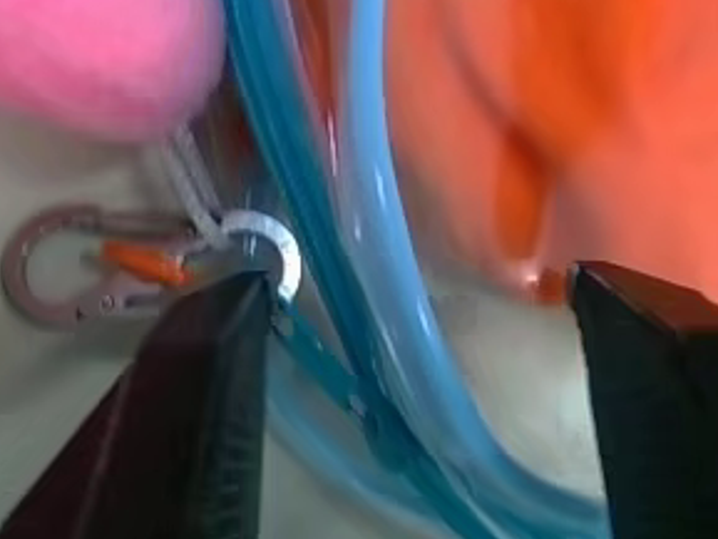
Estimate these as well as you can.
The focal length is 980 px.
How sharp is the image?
It is rather soft and blurry, especially on the right side.
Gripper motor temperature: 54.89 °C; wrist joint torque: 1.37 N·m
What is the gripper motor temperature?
The gripper motor temperature is 54.89 °C.
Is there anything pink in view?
Yes, there is a fuzzy pink object at the top left.
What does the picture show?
A close-up of two dark gripper fingers around glossy blue strands and metal clips, with a fuzzy pink ball and a large blurry orange object nearby on a pale surface.
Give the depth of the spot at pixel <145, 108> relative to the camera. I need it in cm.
About 10.0 centimeters
